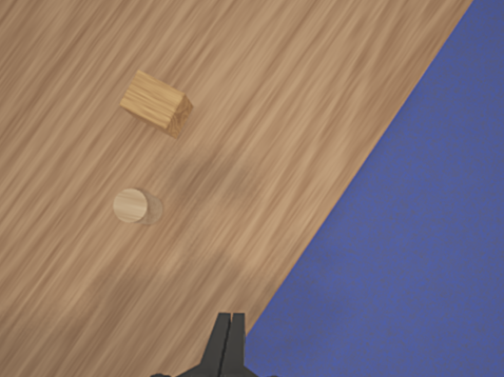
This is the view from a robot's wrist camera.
The sideways and vertical offset from the gripper's axis to the cylinder near x=137, y=206 is 101 mm to the left and 13 mm up.
The end effector reaches the block near x=156, y=103 with its fingertips after moving 87 mm to the left, 97 mm up and 191 mm forward.
Along its own axes, the gripper should go toward the spot at x=5, y=179 by 249 mm to the left and 26 mm up.
The gripper's remaining advance to be level with the spot at x=215, y=125 is 218 mm.
